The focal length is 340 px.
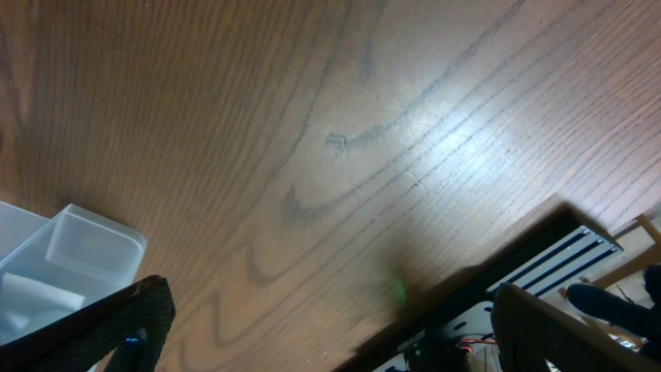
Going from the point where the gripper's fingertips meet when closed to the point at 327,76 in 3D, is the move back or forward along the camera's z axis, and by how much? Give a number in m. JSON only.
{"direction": "forward", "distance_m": 0.114}

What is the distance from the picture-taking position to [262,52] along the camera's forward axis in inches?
7.85

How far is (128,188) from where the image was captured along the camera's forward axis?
260 mm

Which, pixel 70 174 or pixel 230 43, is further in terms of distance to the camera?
pixel 70 174

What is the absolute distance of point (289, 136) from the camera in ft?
0.769

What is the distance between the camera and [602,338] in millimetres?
64

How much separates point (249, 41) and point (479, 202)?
0.210 metres

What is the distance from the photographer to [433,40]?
197mm

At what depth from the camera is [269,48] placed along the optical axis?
198mm

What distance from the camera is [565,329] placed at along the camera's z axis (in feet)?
0.220

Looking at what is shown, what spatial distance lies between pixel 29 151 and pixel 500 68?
0.326 meters

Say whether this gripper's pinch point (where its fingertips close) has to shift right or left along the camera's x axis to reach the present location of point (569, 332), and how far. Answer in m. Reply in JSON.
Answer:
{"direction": "right", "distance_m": 0.048}

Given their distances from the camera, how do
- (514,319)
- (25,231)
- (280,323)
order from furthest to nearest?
(280,323) → (25,231) → (514,319)

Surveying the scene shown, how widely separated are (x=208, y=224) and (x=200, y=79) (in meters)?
0.128

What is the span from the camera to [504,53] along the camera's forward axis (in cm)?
20.1

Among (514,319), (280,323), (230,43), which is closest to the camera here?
(514,319)

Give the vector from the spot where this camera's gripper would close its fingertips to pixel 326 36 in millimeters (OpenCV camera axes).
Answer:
(0, -121, 100)

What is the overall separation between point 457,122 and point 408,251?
0.131m

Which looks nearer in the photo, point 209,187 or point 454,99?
point 454,99

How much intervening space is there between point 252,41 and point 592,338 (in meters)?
0.198

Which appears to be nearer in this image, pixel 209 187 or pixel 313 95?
pixel 313 95

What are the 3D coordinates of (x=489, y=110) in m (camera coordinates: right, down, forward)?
(0.108, -0.050, 0.224)

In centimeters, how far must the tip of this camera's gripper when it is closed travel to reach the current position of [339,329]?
32.1

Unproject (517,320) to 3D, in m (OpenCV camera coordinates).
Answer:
(0.047, 0.034, 0.082)

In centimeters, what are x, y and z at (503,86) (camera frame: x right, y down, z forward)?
(11.3, -6.3, 21.4)

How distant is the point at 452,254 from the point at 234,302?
22.6 cm

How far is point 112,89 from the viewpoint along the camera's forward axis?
8.33 inches
